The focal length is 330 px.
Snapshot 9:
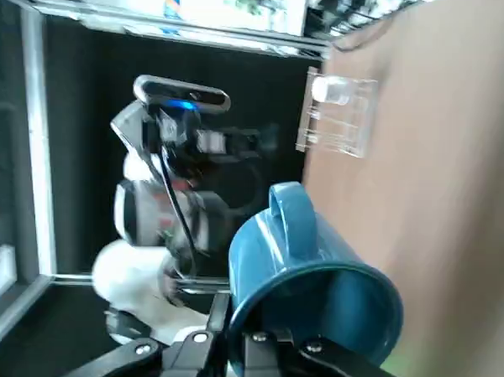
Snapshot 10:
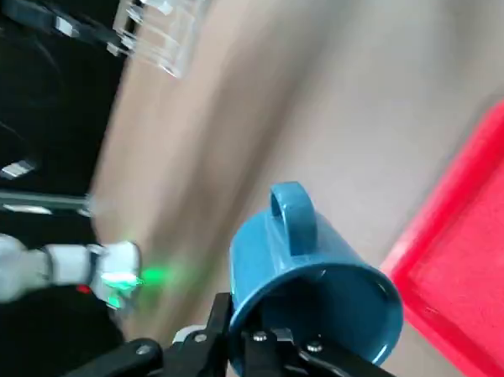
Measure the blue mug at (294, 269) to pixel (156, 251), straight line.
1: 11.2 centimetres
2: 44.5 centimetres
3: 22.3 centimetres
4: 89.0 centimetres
4: 89.0 centimetres
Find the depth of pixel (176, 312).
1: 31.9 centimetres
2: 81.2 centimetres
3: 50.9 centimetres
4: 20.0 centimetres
2: 81.2 centimetres
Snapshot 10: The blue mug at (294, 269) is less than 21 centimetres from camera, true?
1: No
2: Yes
2: Yes
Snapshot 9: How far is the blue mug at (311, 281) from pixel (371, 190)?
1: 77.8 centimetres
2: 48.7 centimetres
1: 77.8 centimetres
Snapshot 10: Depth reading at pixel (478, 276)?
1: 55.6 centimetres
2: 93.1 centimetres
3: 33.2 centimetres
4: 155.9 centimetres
3: 33.2 centimetres
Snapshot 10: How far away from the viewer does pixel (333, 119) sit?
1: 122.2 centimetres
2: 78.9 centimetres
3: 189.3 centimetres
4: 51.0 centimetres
4: 51.0 centimetres
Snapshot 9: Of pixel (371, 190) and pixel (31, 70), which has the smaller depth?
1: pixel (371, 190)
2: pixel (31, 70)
1: pixel (371, 190)
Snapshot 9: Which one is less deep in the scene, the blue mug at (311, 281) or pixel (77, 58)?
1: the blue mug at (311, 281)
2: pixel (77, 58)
1: the blue mug at (311, 281)
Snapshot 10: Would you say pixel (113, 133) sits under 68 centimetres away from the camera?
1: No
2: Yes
1: No
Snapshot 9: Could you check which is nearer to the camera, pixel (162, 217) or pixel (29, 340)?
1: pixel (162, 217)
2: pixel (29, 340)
1: pixel (162, 217)
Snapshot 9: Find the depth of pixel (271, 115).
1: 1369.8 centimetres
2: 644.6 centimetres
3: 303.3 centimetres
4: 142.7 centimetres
4: 142.7 centimetres
